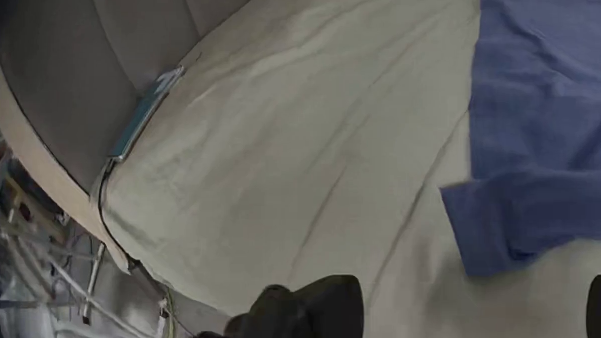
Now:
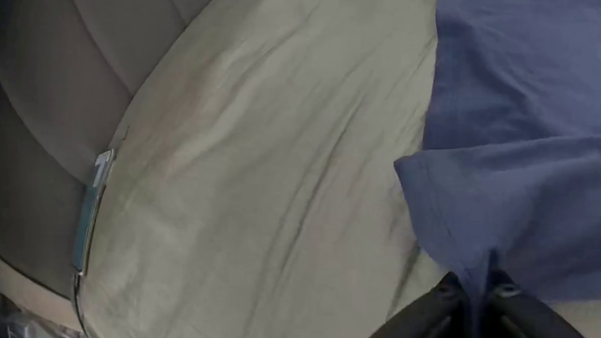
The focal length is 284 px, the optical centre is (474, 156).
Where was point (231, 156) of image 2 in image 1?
[318, 63]
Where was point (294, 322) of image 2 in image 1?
[365, 154]
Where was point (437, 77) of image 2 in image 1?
[481, 30]
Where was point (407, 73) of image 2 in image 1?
[459, 27]
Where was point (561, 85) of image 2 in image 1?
[568, 43]
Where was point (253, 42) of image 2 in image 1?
[330, 4]
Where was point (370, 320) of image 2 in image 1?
[431, 150]
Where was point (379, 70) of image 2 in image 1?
[439, 24]
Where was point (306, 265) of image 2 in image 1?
[383, 118]
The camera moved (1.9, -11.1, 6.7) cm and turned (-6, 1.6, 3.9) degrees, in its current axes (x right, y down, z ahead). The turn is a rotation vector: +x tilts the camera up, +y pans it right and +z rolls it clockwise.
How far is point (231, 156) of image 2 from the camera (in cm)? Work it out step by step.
Match in image 1: (318, 63)
Lens distortion: too large to triangulate
Depth ~ 17.4 cm
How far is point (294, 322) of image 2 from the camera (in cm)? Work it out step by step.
Match in image 1: (365, 154)
Lens distortion: too large to triangulate
Depth ~ 12.3 cm
